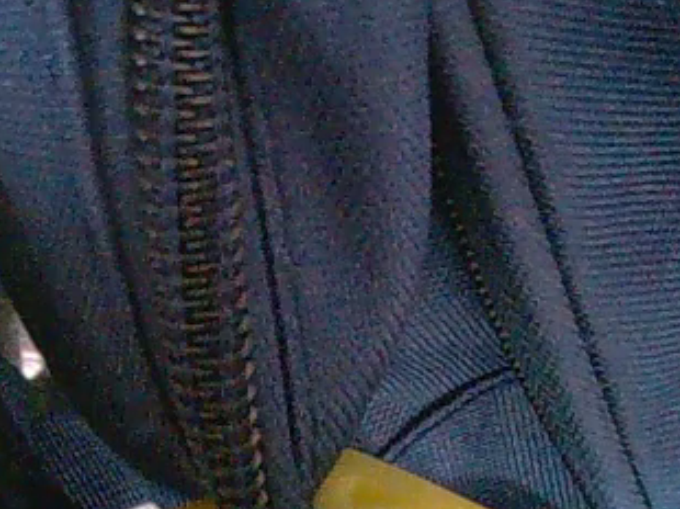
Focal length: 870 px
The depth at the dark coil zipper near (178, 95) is 7.1cm.
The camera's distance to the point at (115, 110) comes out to 7.0cm.
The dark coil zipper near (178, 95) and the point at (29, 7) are 1.4cm apart.
